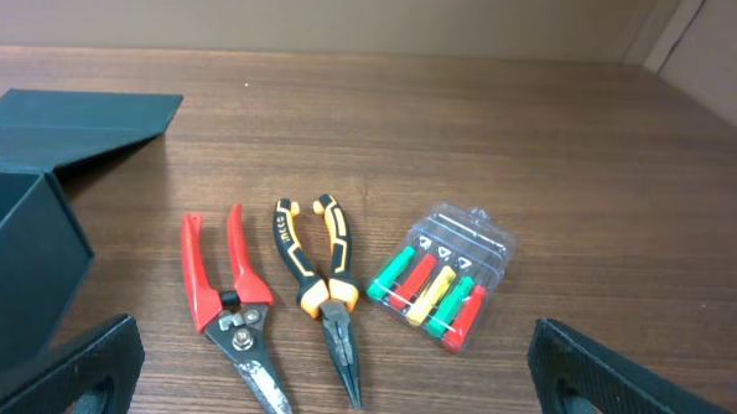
Operator: The lid @ 41,129 — how far ahead of the fingertips along the approach axis? Tell me briefly.
Robot: Something like 32.0 cm.
Operator: How far ahead of the fingertips is the screwdriver case @ 432,285, measured along the gripper's pointing direction? Tell me briefly.
Robot: 15.4 cm from the fingertips.
Operator: Is the lid @ 41,129 left or right of the gripper, and by how much? Tell me briefly.
Robot: Around 30.4 cm left.
Operator: Sideways move to line up with the screwdriver case @ 432,285, please. Tell me briefly.
Robot: That's 6.5 cm right.
